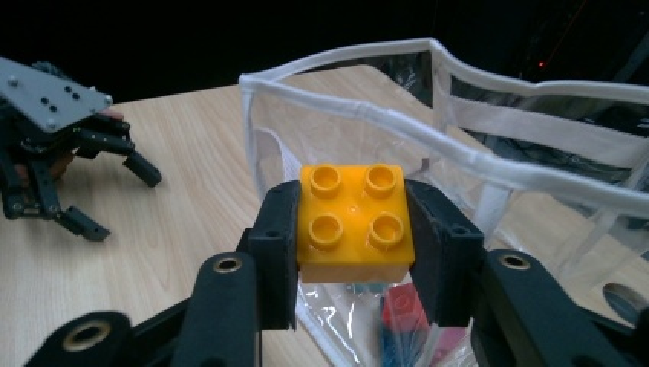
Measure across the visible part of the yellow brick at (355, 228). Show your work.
Actual size ≈ 3.7 cm
Edge pixels: (355, 165), (355, 282)
Size in pixels = 282 - 165 = 117 px
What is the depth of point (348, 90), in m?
0.586
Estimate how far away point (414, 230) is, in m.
0.091
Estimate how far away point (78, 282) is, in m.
0.282
